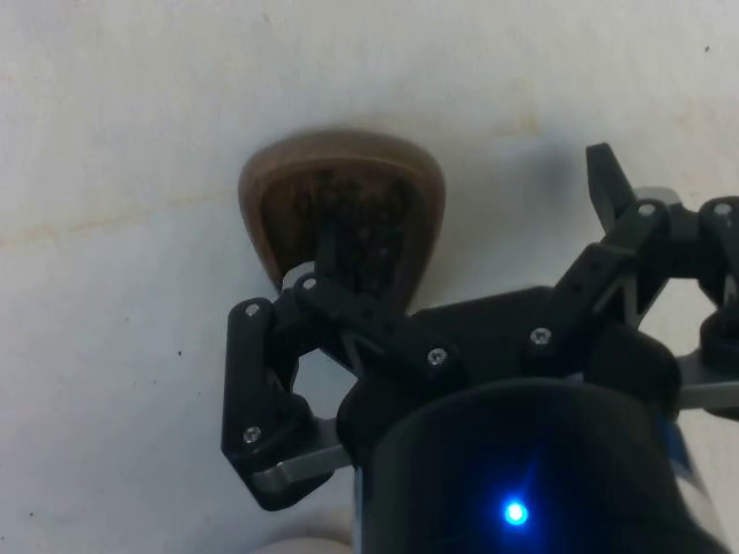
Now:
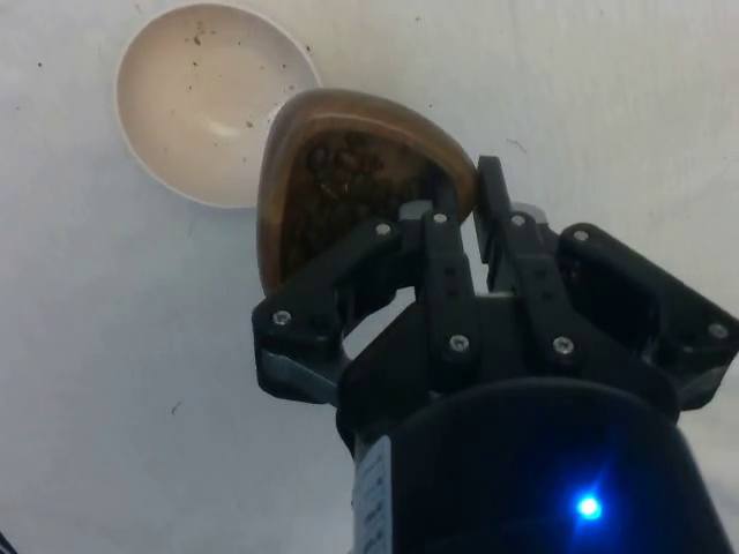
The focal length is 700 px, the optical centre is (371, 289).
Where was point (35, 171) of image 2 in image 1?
out of view
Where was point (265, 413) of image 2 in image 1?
out of view
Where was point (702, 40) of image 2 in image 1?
out of view
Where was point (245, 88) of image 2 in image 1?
out of view
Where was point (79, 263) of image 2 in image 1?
out of view
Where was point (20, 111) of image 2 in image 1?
out of view
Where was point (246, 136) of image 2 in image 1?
out of view
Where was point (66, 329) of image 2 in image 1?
out of view
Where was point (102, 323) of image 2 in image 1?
out of view
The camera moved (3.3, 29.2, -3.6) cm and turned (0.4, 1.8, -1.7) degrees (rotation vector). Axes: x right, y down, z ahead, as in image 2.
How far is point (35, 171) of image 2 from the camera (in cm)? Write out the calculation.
Match in image 1: out of view, so can't triangulate
Depth: about 48.0 cm
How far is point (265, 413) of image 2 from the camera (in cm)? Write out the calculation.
Match in image 1: out of view, so can't triangulate
Depth: about 60.1 cm
